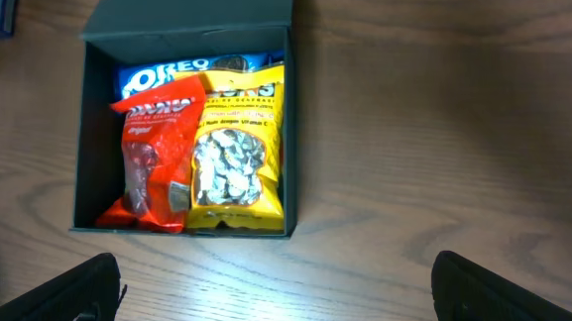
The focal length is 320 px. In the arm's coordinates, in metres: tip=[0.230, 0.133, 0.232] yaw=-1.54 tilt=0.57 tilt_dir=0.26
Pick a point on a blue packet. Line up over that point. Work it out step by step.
Blue packet: pixel (142, 77)
Where the gripper would land: (306, 223)
Offset right in the image ≈ -0.164 m
Offset up in the image ≈ 0.148 m
Image right, in the arm's axes = (cos(yaw), sin(yaw)) = (cos(-1.54), sin(-1.54)) = (0.031, -1.000)
Image up, in the arm's axes = (-sin(yaw), cos(yaw)) = (1.000, 0.031)
Move = offset right × image right + offset up × image up = -0.164 × (0.031, -1.000) + 0.148 × (1.000, 0.031) = (0.143, 0.169) m
Goal = tip + move = (0.230, 0.133) + (0.143, 0.169) = (0.373, 0.302) m
Distance to move = √(0.143² + 0.169²) = 0.221 m
Lined up before the move (within 0.02 m)? 0.221 ≥ 0.02, so no
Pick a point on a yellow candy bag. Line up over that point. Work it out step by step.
Yellow candy bag: pixel (237, 145)
Where the gripper would land: (306, 223)
Offset right in the image ≈ -0.059 m
Offset up in the image ≈ 0.074 m
Image right, in the arm's axes = (cos(yaw), sin(yaw)) = (cos(-1.54), sin(-1.54)) = (0.031, -1.000)
Image up, in the arm's axes = (-sin(yaw), cos(yaw)) = (1.000, 0.031)
Move = offset right × image right + offset up × image up = -0.059 × (0.031, -1.000) + 0.074 × (1.000, 0.031) = (0.072, 0.061) m
Goal = tip + move = (0.230, 0.133) + (0.072, 0.061) = (0.302, 0.194) m
Distance to move = √(0.072² + 0.061²) = 0.094 m
Lined up before the move (within 0.02 m)? 0.094 ≥ 0.02, so no
